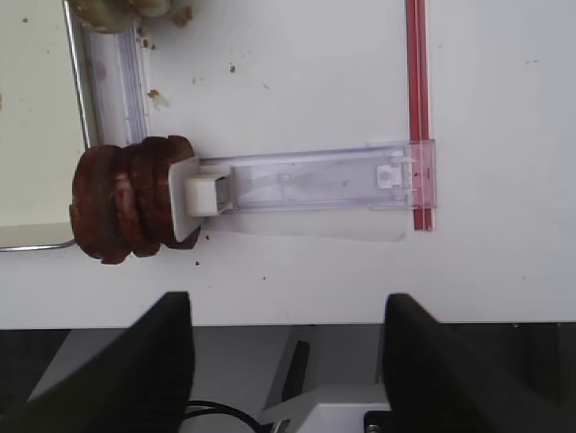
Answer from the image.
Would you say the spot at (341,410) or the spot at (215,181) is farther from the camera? The spot at (341,410)
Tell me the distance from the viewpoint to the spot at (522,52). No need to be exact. Approx. 10 inches
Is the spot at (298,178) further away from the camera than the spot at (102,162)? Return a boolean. True
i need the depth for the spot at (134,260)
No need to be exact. Approx. 12 inches
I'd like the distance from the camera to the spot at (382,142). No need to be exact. Approx. 11 inches
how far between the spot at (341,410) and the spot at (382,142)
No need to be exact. Approx. 6 inches
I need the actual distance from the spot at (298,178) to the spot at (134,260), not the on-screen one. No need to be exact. Approx. 5 inches
